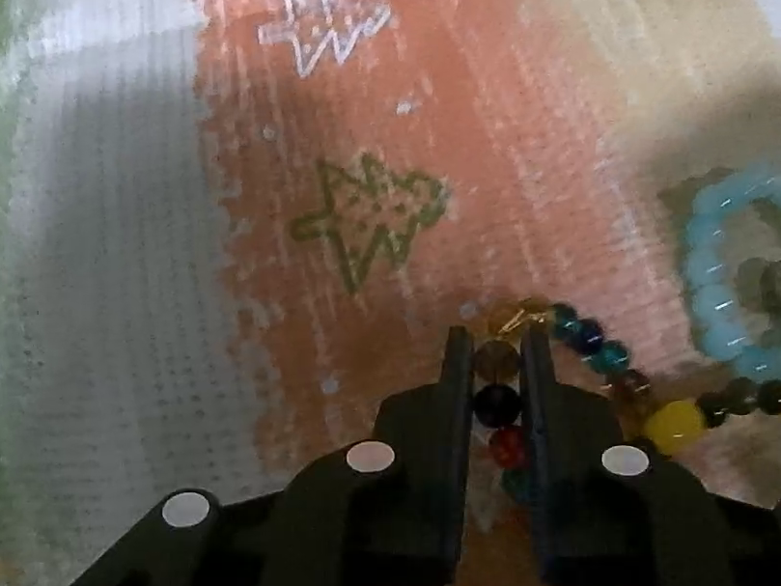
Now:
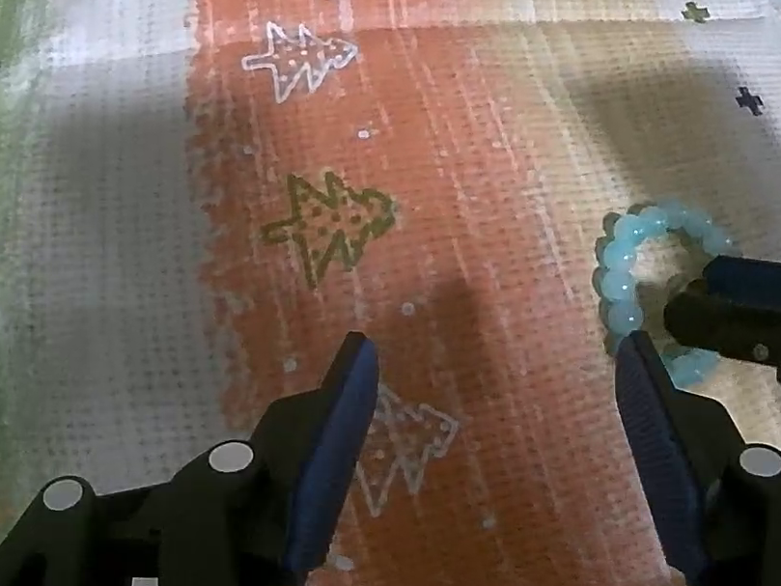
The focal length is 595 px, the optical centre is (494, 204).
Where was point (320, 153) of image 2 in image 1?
[353, 133]
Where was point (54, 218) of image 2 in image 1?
[49, 225]
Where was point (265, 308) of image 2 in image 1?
[298, 318]
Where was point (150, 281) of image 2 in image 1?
[160, 292]
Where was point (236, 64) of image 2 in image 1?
[251, 36]
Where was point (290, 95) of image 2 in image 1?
[315, 67]
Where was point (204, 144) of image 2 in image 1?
[218, 128]
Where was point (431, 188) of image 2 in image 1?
[486, 166]
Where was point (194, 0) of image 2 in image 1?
out of view
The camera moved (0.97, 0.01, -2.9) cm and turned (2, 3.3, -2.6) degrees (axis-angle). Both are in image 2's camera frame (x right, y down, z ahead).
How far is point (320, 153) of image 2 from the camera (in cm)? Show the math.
Match in image 1: (353, 133)
Lens distortion: small
Corrected for the turn = (353, 133) rotated by (-2, -3.3, 2.6) degrees = (320, 146)
Shift in y = 146 - 153 = -7 px, too small to triangulate
Estimated depth: about 19.3 cm
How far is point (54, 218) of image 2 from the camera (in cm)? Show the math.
Match in image 1: (49, 225)
Lens distortion: too large to triangulate
Estimated depth: about 15.5 cm
